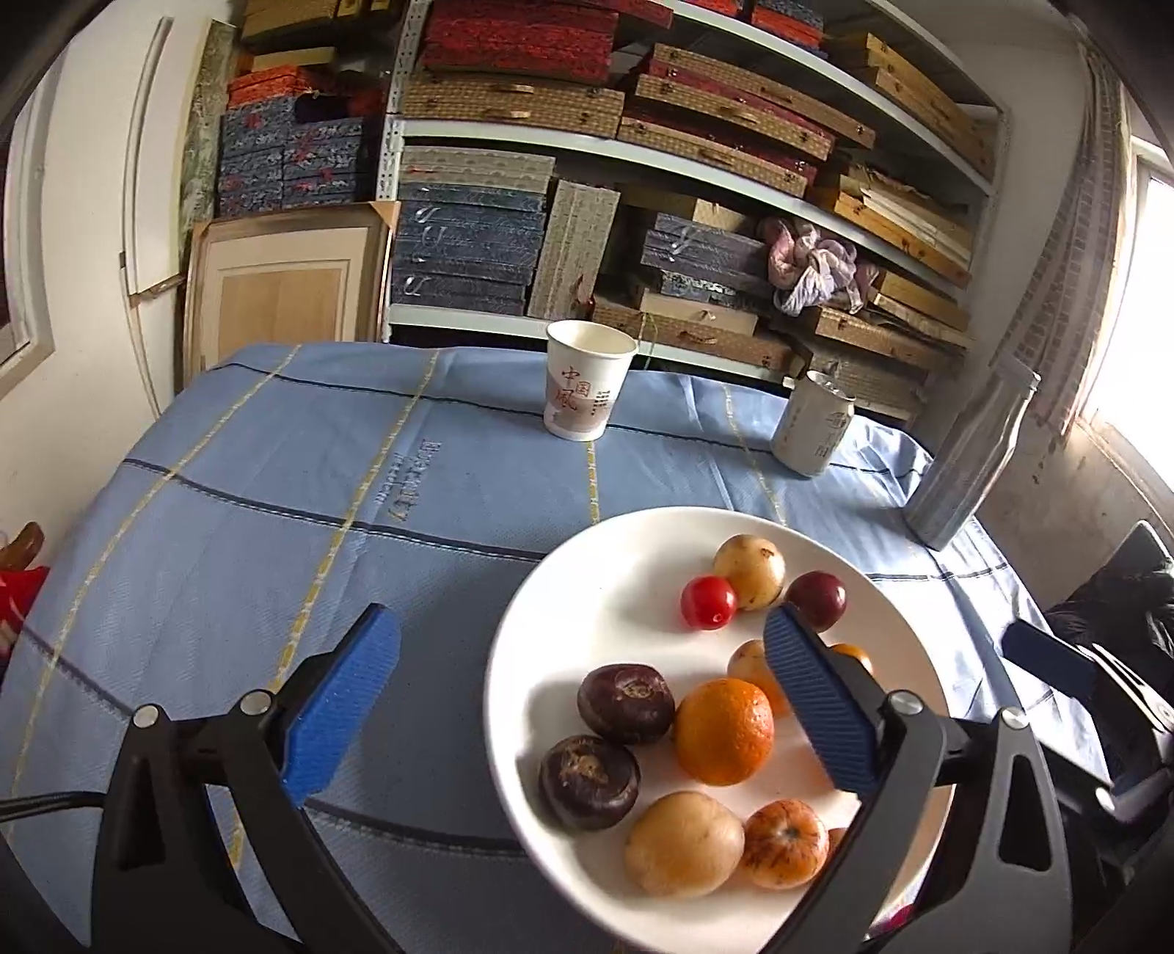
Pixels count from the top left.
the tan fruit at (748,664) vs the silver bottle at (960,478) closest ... tan fruit
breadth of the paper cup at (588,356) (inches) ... 2.3
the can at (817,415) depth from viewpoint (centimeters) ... 36.8
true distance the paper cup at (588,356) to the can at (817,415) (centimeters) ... 21.7
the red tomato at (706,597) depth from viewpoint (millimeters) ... 222
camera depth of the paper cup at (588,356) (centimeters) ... 31.9
